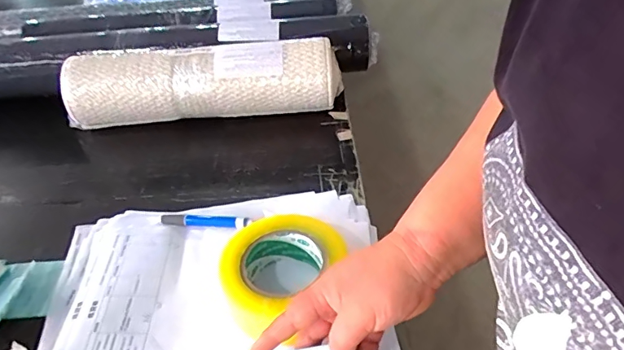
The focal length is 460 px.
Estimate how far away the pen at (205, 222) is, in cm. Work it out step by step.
Edge pixels: (160, 219), (248, 223)
Actual size across the line of sight ≈ 10.4 cm
Size in the image = √((248 − 160)² + (223 − 219)²) = 88 px
Depth = focal length × actual size / size in the image = 460 × 10.4 / 88 = 54.4 cm
